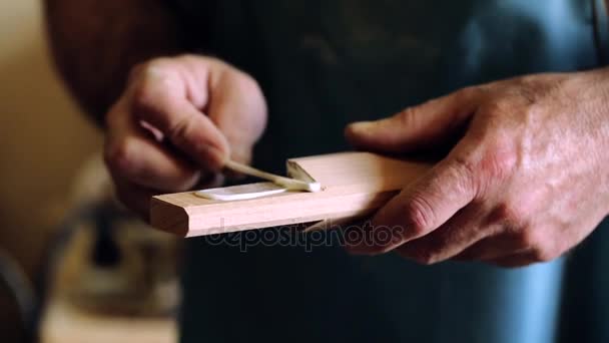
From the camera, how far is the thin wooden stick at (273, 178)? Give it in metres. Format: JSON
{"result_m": 0.569}

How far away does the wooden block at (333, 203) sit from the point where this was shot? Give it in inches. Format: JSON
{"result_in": 21.7}

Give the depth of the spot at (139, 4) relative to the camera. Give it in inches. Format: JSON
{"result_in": 30.7}

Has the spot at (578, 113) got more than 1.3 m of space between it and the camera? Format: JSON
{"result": false}

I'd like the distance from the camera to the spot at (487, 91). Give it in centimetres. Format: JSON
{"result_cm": 58.2}

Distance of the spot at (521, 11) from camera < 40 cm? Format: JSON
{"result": false}

